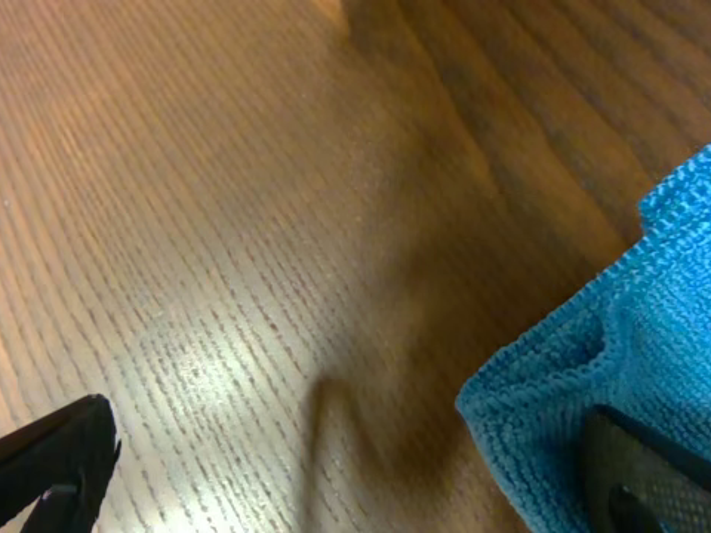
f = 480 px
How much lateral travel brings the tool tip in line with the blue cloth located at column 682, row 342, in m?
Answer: Right: 0.080 meters.
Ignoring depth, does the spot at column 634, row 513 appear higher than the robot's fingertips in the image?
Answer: No.
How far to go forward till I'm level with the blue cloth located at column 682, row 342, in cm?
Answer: 2.4 centimeters.
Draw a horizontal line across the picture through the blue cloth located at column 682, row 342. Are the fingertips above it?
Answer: No.
